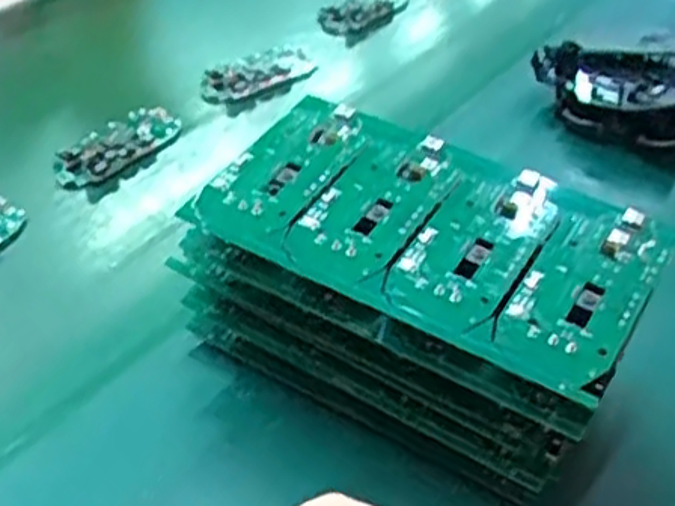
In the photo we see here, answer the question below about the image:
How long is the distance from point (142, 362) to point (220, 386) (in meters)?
0.042

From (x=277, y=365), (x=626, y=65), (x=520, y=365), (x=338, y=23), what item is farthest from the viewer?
(x=338, y=23)

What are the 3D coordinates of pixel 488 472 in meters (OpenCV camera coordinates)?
(0.065, 0.095, 0.394)

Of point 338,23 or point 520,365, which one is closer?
point 520,365

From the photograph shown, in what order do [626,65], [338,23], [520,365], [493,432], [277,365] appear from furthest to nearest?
[338,23], [626,65], [277,365], [493,432], [520,365]

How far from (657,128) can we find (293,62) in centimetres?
26.0

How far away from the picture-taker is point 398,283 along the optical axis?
370 millimetres

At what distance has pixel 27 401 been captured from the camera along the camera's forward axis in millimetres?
437

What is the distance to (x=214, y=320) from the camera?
0.437 meters

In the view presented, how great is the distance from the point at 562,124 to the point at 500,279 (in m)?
0.283

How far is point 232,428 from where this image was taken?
1.437 ft

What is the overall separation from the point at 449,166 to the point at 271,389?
0.137m

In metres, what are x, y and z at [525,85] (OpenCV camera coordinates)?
(0.133, -0.119, 0.649)

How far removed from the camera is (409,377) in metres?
0.381

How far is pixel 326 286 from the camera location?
37.0 centimetres

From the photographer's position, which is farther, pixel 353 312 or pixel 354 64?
pixel 354 64

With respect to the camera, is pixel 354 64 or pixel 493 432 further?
pixel 354 64

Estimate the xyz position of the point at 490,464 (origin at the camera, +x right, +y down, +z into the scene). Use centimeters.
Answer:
(6.5, 9.0, 39.0)

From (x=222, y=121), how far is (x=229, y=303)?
23.9 centimetres

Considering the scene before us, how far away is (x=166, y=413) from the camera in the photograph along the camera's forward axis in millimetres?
433

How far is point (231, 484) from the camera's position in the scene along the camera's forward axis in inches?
16.98

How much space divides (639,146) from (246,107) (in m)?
0.271

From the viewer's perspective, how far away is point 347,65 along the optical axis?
729 millimetres
